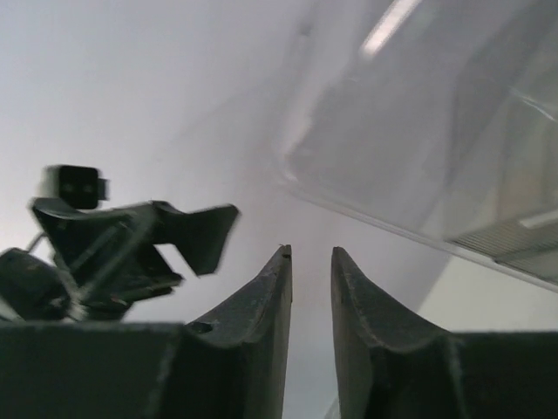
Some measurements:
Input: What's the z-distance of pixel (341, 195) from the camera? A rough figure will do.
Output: 580 millimeters from the camera.
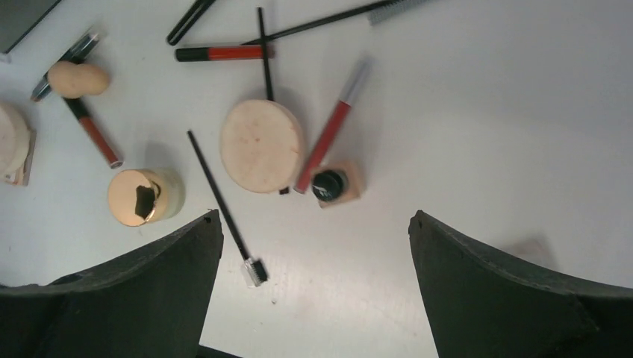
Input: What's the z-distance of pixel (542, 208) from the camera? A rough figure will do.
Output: 269 millimeters from the camera.
